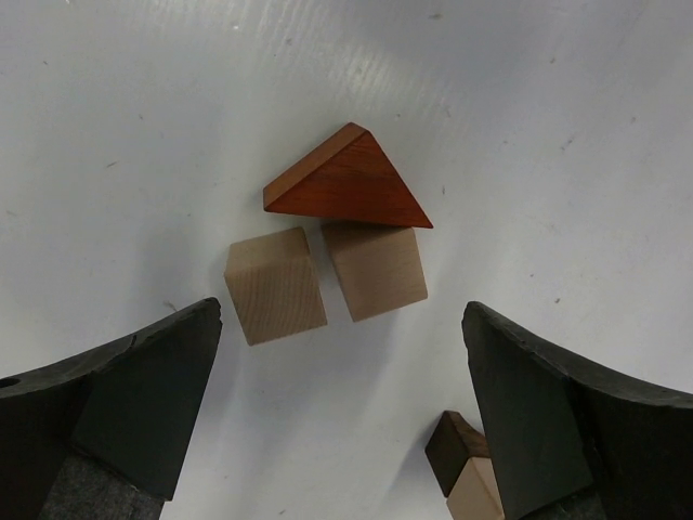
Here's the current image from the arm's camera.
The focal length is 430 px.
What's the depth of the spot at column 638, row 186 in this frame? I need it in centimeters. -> It's 19.3 centimeters away.
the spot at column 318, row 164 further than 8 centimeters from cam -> Yes
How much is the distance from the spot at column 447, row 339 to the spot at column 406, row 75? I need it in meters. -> It comes to 0.120 meters.
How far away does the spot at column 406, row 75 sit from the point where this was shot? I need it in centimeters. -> It's 15.4 centimeters away.
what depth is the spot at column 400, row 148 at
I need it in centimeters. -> 16.4 centimeters.
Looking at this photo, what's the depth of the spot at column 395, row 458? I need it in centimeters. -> Maybe 23.1 centimeters.
